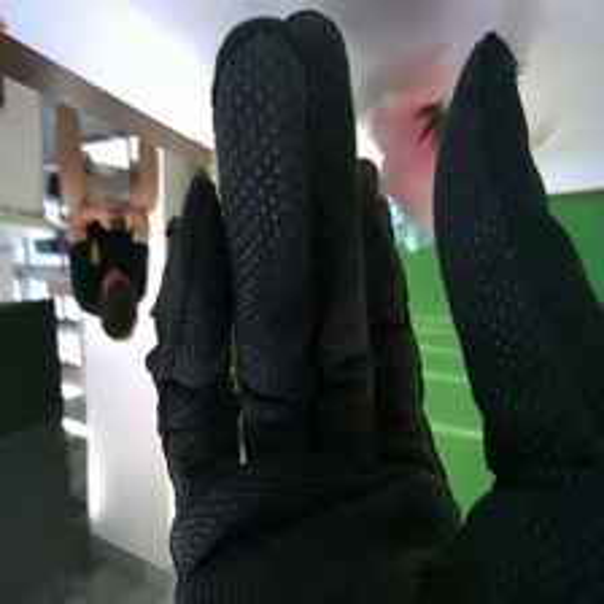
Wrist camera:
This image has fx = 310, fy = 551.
Which is the more distant of point 98,405 and point 87,235?
point 98,405

Distance of point 95,262 from the lens?
~1.99 m

What's the depth of point 141,405 in this frame?
~3.02 m

the depth at point 168,168?
~2.86 m

Point 82,198 is how far from the camera?
~1.91 m

How far back from the lens is point 122,473?
~3.12 m

Based on this photo, what's the distance between point 98,405 and point 168,168?
~1.62 m

